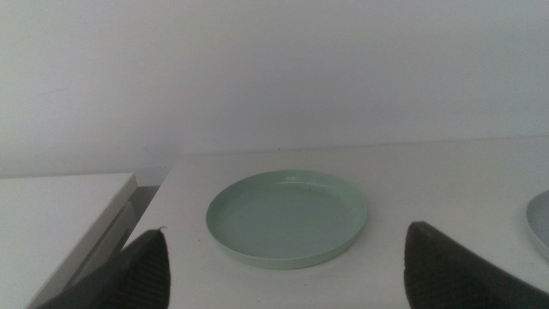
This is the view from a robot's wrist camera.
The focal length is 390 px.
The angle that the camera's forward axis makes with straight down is 66 degrees.
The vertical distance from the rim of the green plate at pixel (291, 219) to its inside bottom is 0.015 m.
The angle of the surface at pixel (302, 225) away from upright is 89 degrees.
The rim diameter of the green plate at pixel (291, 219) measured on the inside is 0.177 m.
